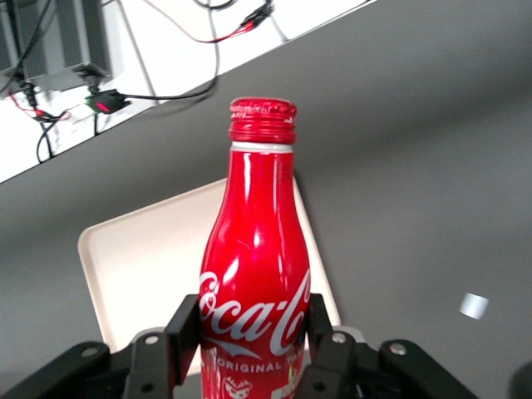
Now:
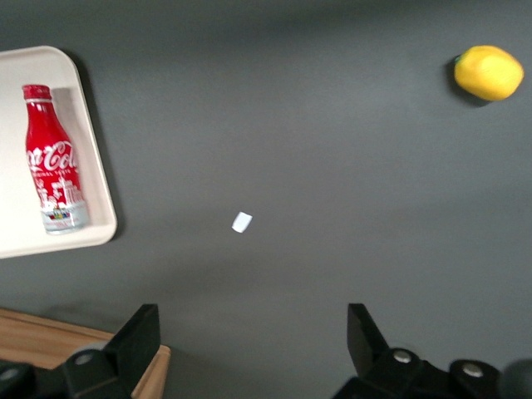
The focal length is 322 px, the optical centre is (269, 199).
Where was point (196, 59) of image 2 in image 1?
[397, 149]
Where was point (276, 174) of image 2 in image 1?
[501, 246]
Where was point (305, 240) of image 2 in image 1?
out of view
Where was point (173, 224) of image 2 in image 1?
[393, 315]
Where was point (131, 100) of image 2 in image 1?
[339, 197]
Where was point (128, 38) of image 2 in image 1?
[331, 144]
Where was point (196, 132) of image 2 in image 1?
[406, 217]
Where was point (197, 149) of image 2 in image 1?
[409, 233]
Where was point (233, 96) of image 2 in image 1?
[439, 176]
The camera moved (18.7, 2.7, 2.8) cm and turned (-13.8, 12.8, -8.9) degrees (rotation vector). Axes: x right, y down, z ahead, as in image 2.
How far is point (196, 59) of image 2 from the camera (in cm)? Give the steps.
Same point in image 1: (397, 149)
Lens distortion: small
With the camera's turn undone = (397, 149) rotated by (13.8, -12.8, 8.9) degrees = (336, 86)
Disparity in x = 336 − 196 = 140 px
Pixels from centre = 336 − 269 = 67 px
Depth = (focal length × move right − pixels from centre × move ahead) ÷ disparity = (322 × 18.7 − 67 × 2.8) ÷ 140 = (6021.4 − 187.6) ÷ 140 = 5833.8 ÷ 140 = 41.7 cm
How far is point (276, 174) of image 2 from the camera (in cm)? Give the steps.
Same point in image 1: (501, 246)
Lens distortion: small
With the camera's turn undone = (501, 246) rotated by (13.8, -12.8, 8.9) degrees = (400, 193)
Disparity in x = 400 − 276 = 124 px
Pixels from centre = 400 − 269 = 131 px
Depth = (focal length × move right − pixels from centre × move ahead) ÷ disparity = (322 × 18.7 − 131 × 2.8) ÷ 124 = (6021.4 − 366.8) ÷ 124 = 5654.6 ÷ 124 = 45.6 cm
